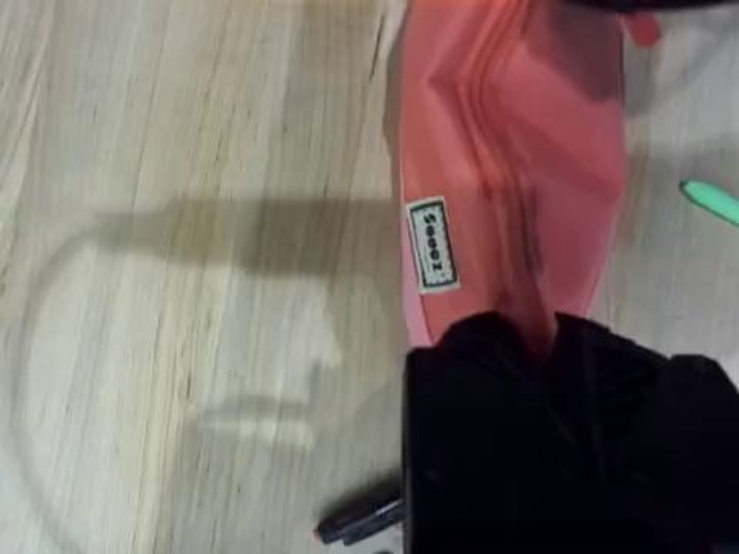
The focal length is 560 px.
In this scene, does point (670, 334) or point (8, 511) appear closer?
point (8, 511)

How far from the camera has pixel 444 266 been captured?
7.66 inches

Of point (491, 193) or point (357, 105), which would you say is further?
point (357, 105)

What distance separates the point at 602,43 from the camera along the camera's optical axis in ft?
0.705

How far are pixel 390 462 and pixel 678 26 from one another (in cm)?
25.0

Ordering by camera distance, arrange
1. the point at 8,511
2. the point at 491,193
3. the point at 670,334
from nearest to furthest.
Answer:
1. the point at 491,193
2. the point at 8,511
3. the point at 670,334

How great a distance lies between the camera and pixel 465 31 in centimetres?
20.1

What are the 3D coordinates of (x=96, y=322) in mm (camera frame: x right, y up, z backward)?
(-117, -20, -245)

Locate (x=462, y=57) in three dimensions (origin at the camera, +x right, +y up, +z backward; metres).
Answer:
(0.034, 0.079, -0.202)

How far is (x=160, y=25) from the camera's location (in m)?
0.249

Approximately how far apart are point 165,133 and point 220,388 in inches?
4.50

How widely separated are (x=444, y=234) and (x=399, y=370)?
8.3cm

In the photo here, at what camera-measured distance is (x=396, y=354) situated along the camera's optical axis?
0.255m

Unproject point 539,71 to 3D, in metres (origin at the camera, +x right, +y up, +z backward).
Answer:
(0.063, 0.076, -0.207)

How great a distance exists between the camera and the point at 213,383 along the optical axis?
0.815 feet

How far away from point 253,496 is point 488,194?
0.166 meters

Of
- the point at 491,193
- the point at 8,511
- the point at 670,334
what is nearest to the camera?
the point at 491,193

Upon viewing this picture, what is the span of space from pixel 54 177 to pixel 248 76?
94 mm

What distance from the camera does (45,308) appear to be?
24.4cm

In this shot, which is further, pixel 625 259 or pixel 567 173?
pixel 625 259

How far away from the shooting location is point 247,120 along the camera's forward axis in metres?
0.251

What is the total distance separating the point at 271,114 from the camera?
0.252 m

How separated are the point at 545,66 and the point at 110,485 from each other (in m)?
0.247
